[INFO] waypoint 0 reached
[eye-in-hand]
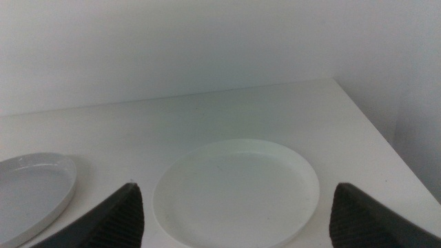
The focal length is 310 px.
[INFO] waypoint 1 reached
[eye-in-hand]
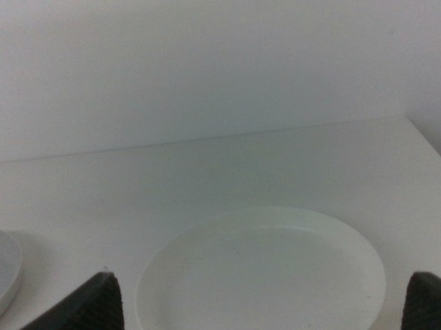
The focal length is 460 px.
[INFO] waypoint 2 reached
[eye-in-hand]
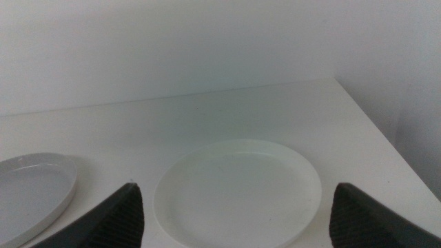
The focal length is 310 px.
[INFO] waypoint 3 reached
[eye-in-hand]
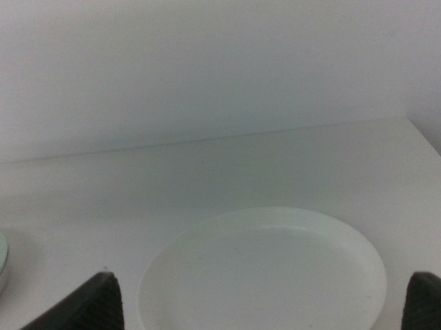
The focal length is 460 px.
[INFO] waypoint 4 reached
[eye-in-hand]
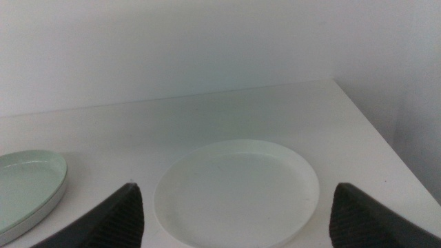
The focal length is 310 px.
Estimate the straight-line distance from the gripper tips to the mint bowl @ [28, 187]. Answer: 41.4 cm
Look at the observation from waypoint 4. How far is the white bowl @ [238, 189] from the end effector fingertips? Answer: 25.7 cm
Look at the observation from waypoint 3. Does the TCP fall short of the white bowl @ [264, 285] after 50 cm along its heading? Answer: no
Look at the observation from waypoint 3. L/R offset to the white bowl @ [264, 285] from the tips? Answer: right 1.3 cm
